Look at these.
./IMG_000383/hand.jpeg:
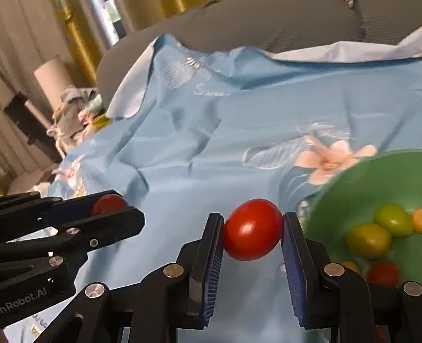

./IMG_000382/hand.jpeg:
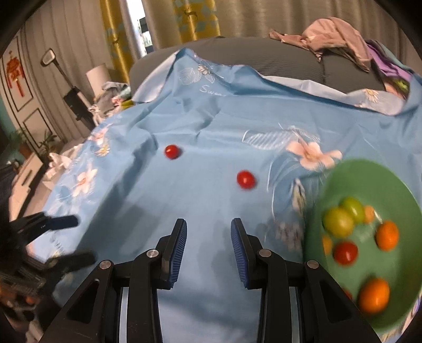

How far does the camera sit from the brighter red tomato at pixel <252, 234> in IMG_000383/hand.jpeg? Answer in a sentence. It's 0.107 metres away.
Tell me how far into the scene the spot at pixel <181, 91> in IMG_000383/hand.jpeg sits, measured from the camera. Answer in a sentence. That's 0.632 metres.
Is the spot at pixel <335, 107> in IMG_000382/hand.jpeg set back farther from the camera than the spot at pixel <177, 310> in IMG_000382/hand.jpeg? yep
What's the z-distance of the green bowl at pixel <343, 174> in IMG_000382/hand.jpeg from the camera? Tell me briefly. Estimated at 0.147 metres.
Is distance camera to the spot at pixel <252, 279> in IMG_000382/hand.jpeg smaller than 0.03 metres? nope
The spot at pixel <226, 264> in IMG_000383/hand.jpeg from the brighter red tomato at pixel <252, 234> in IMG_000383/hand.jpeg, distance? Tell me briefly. ~0.200 metres
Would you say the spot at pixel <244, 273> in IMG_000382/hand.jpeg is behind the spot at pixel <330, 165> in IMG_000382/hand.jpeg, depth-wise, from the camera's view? nope
